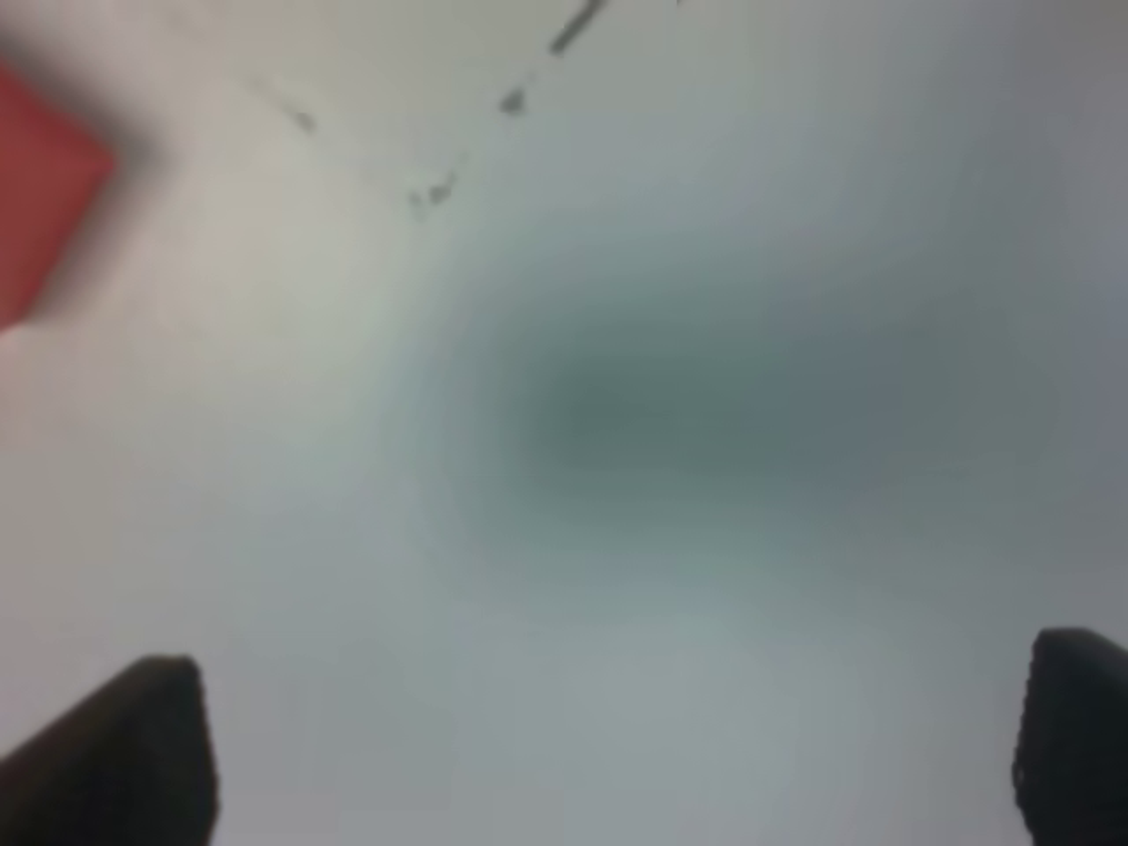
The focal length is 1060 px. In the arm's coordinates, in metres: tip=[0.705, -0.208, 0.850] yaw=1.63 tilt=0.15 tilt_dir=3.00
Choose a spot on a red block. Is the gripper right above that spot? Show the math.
Red block: pixel (46, 168)
Spot straight below the gripper: (564, 442)
Gap right in the picture ≈ -0.093 m
Gap up in the picture ≈ 0.059 m
Picture right, in the arm's axes = (cos(yaw), sin(yaw)) = (cos(1.63), sin(1.63)) = (-0.059, 0.998)
Picture up, in the arm's axes = (-sin(yaw), cos(yaw)) = (-0.998, -0.059)
Move = gap right * picture right + gap up * picture up = -0.093 * (-0.059, 0.998) + 0.059 * (-0.998, -0.059) = (-0.053, -0.096) m
Target = tip + move = (0.705, -0.208) + (-0.053, -0.096) = (0.652, -0.304) m
Length of the move = sqrt((-0.053)^2 + (-0.096)^2) = 0.110 m
Lined up (within 0.02 m)? 0.110 >= 0.02, so no
